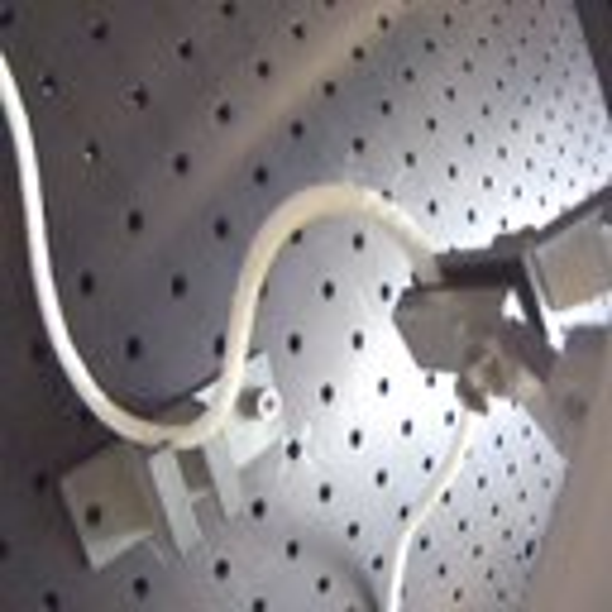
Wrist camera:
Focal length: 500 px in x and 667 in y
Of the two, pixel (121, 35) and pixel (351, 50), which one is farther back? Pixel (351, 50).
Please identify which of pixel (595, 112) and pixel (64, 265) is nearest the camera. Pixel (64, 265).
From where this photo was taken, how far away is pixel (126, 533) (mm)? 171 millimeters.
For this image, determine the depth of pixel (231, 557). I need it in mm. 201 millimeters.
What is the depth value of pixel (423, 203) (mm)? 263 millimeters.
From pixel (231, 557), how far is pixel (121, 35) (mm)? 163 millimeters.
